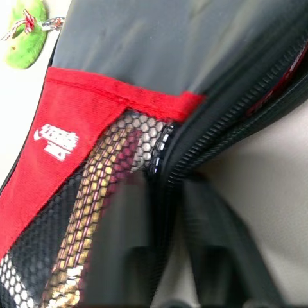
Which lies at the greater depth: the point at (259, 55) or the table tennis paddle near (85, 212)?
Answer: I think the table tennis paddle near (85, 212).
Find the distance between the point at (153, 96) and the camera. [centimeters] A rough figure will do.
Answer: I'd say 10 centimeters.
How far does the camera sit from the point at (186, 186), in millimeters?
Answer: I'd say 80 millimeters.
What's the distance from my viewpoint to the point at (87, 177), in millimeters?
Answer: It's 105 millimeters away.
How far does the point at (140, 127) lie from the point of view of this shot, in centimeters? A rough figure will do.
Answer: Depth: 10 centimeters.
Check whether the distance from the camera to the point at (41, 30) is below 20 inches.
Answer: yes
